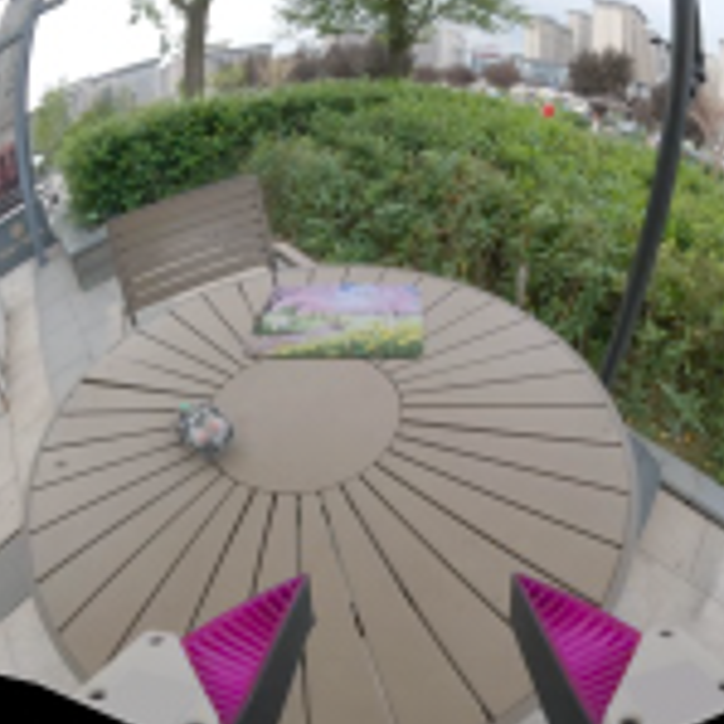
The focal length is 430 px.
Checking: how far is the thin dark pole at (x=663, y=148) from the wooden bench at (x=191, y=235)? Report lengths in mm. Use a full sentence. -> The thin dark pole at (x=663, y=148) and the wooden bench at (x=191, y=235) are 1243 mm apart.
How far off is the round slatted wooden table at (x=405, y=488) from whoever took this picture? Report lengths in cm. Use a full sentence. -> The round slatted wooden table at (x=405, y=488) sits 43.0 cm from the camera.
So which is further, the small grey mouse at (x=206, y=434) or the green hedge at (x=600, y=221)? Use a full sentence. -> From the camera's viewpoint, the farther of the small grey mouse at (x=206, y=434) and the green hedge at (x=600, y=221) is the green hedge.
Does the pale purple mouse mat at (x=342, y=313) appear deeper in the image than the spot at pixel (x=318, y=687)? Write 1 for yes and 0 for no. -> 1
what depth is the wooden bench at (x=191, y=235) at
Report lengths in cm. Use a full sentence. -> In camera coordinates, the wooden bench at (x=191, y=235) has a depth of 117.5 cm.
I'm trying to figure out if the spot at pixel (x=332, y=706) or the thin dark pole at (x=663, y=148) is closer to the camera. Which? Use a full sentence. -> Comparing how far the spot at pixel (x=332, y=706) and the thin dark pole at (x=663, y=148) are from the camera, the nearer is the spot at pixel (x=332, y=706).
